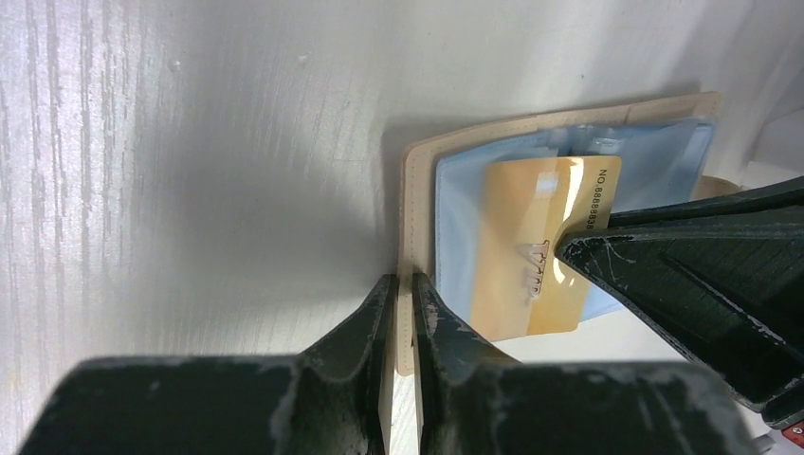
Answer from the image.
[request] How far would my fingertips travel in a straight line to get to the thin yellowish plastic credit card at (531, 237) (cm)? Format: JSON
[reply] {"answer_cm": 5.2}
